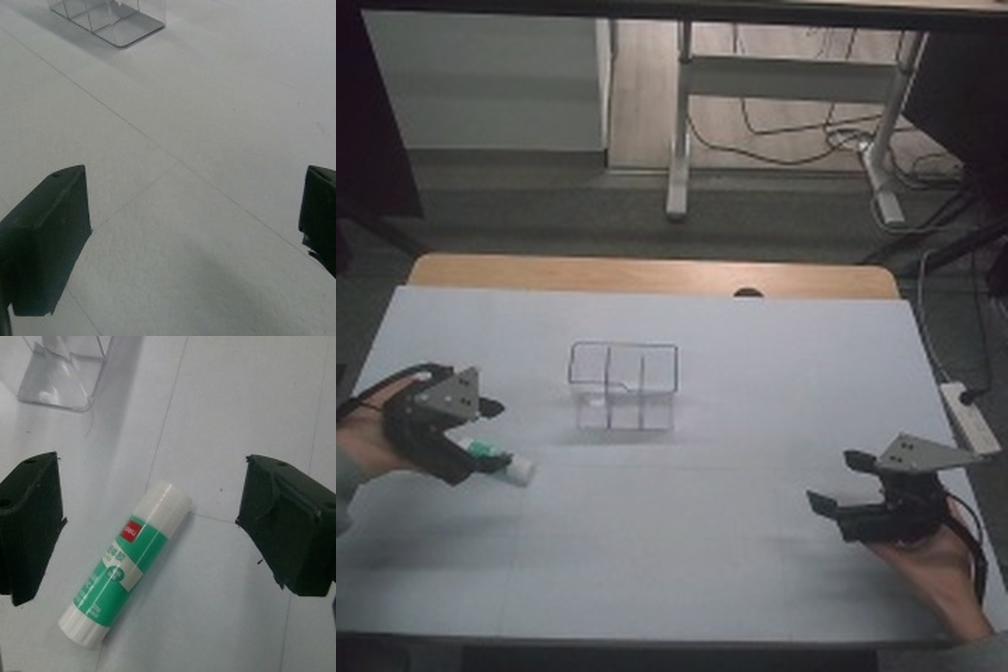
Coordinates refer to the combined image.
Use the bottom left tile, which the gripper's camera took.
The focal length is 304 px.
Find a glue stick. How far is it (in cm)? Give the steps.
Position in the image: (125, 564)
Edge pixels: (72, 641), (178, 487)
Span in the image = sqrt((178 - 72)**2 + (641 - 487)**2) = 187 px
Physical span ~ 9.7 cm
Depth = focal length * physical span / span in the image = 304 * 9.7 / 187 = 15.8 cm
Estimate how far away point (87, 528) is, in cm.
18.9
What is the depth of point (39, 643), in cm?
17.5
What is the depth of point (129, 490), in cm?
19.2
